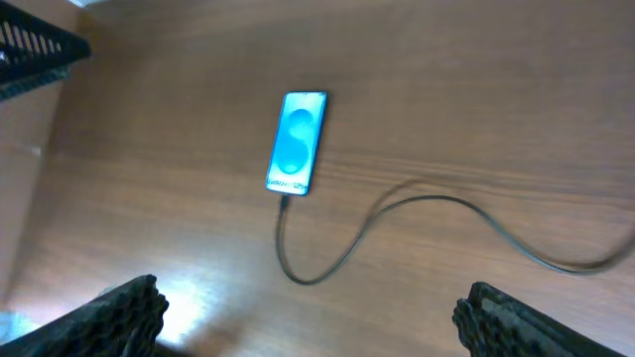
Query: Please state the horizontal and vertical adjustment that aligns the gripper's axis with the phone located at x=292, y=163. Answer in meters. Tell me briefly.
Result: Move 0.036 meters left and 0.110 meters down.
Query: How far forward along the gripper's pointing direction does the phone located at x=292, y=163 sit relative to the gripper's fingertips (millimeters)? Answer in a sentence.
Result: The gripper's remaining advance to be level with the phone located at x=292, y=163 is 378 millimeters.
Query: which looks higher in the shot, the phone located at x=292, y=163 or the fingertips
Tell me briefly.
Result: The phone located at x=292, y=163 is higher in the shot.
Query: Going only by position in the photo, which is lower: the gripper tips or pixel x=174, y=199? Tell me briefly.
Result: The gripper tips are lower in the photo.
